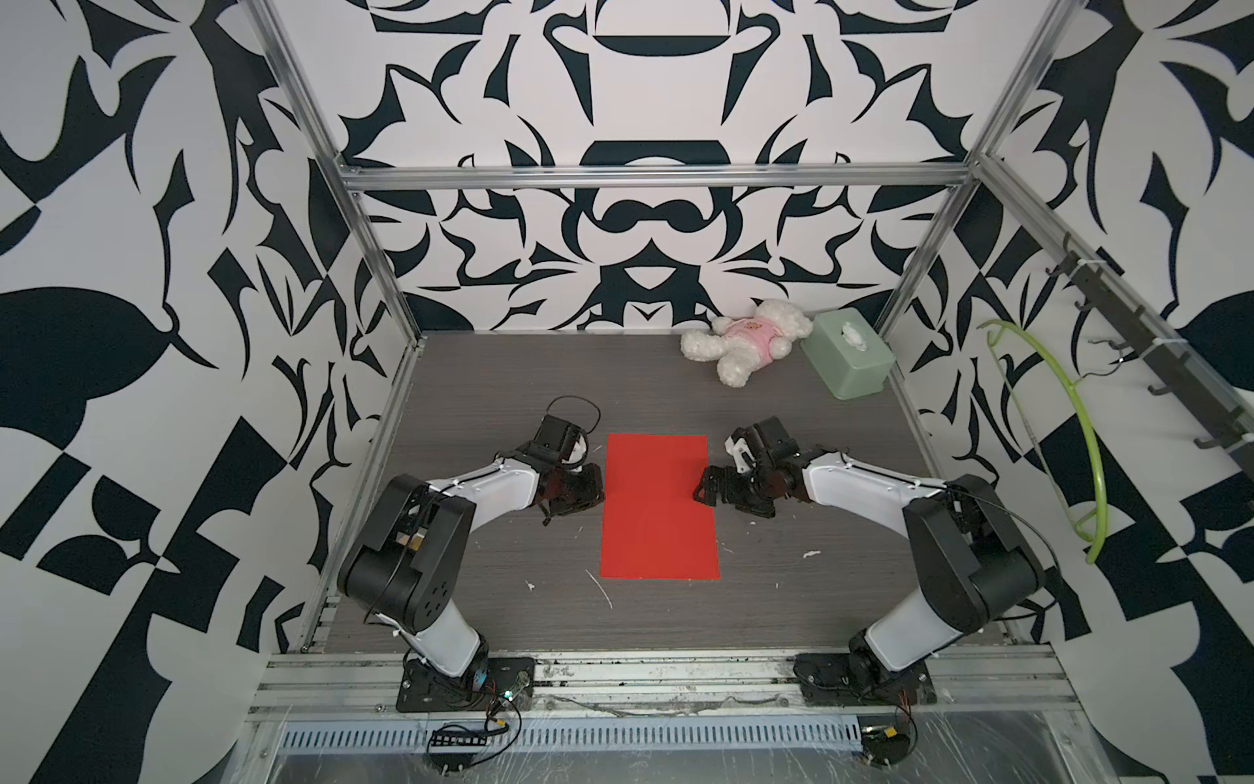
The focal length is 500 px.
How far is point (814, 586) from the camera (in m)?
0.859
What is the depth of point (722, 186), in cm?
97.0
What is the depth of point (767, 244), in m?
1.081
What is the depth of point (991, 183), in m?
0.864
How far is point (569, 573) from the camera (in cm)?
86.2
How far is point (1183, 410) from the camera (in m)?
0.571
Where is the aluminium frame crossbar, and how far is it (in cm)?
(945, 174), 94.5 cm
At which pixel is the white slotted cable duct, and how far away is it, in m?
(590, 735), 0.717 m
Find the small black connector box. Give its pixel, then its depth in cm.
(880, 742), 73.0 cm
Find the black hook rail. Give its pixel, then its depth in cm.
(1115, 314), 65.5 cm
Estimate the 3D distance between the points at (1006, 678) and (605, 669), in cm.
62.9
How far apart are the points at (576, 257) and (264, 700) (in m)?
0.941
